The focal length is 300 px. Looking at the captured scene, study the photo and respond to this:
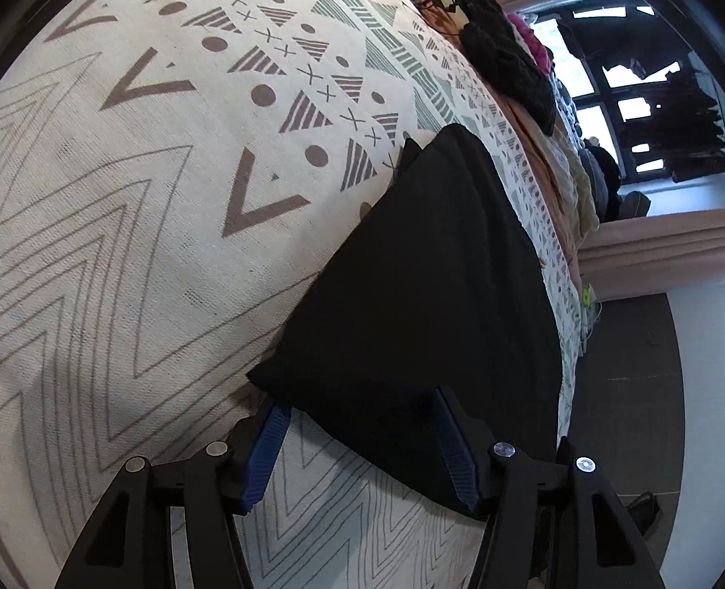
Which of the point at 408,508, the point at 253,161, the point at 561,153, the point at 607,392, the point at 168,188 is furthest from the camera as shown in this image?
the point at 607,392

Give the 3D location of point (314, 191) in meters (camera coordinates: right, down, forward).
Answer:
(-0.024, -0.052, 0.142)

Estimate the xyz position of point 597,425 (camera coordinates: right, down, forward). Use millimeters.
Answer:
(1341, 711, 1155)

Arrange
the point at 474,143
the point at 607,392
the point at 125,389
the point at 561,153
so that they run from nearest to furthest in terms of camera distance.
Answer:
the point at 125,389
the point at 474,143
the point at 561,153
the point at 607,392

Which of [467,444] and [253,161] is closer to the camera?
[467,444]

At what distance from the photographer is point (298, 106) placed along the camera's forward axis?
0.465 ft

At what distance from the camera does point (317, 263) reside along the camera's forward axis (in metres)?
0.14

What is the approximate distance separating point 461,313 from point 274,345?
0.13 metres

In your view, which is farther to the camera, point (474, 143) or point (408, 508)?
point (474, 143)

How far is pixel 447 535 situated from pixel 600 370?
6.054 ft

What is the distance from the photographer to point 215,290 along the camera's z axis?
10.0 cm

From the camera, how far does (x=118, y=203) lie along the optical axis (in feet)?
0.24

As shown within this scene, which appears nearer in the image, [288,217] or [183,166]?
[183,166]

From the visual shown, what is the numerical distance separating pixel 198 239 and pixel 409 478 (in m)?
0.17

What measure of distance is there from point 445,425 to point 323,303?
0.07 metres

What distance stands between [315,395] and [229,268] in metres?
0.06

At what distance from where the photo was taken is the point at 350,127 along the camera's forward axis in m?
0.17

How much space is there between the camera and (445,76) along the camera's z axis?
1.249ft

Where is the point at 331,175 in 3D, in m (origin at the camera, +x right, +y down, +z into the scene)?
(-0.017, -0.065, 0.152)

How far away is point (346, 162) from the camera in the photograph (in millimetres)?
162

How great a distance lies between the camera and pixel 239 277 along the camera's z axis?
0.353 ft

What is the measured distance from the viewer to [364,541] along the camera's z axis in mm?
125

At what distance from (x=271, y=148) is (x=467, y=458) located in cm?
14.9
